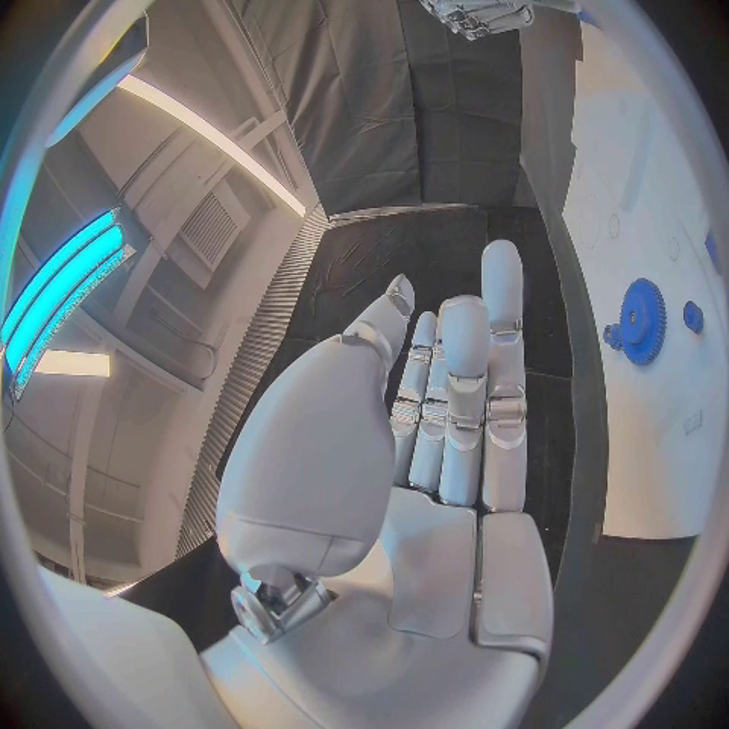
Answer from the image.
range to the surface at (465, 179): 97.4 cm
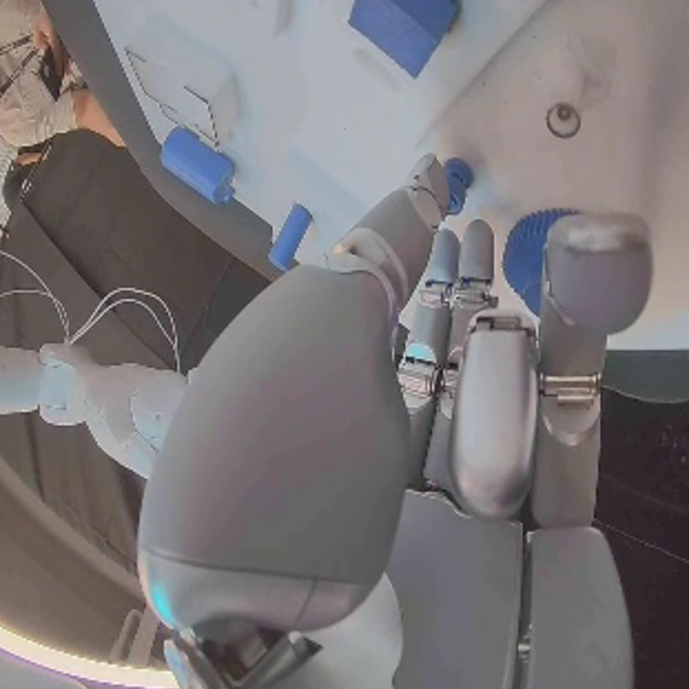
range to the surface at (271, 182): 21.6 cm
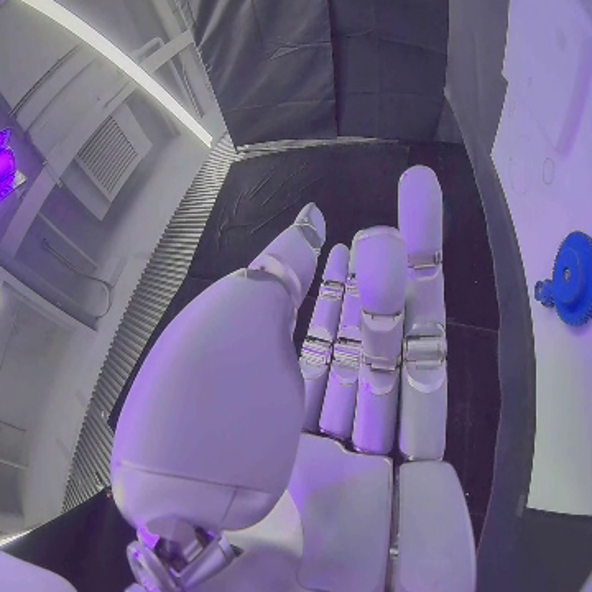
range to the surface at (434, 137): 107.2 cm
